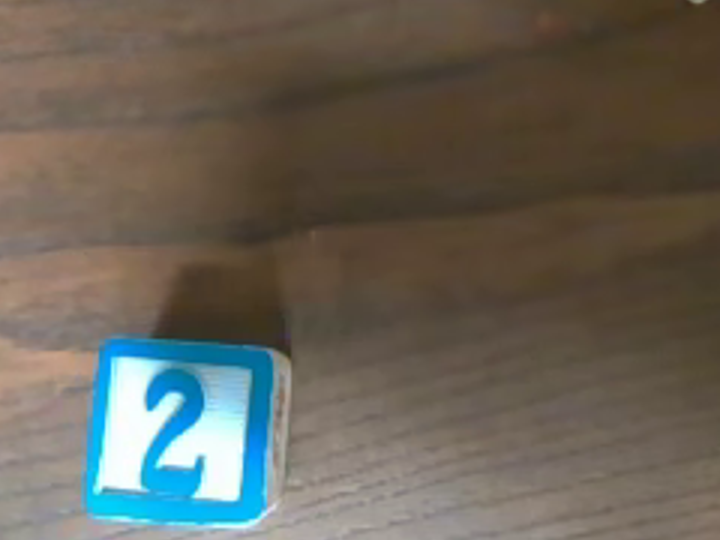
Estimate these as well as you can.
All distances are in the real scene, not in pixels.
Going straight from the spot at <538, 193> to the spot at <367, 4> covers 0.05 m.
The spot at <7, 250> lies at roughly 0.20 m from the camera.
In camera coordinates, the spot at <619, 526> has a depth of 0.19 m.
The distance from the spot at <619, 526> to the spot at <7, 250> is 0.13 m.
From where the picture was taken, the spot at <538, 193> is about 0.20 m away.
Looking through the camera, the spot at <598, 439> is about 0.19 m away.
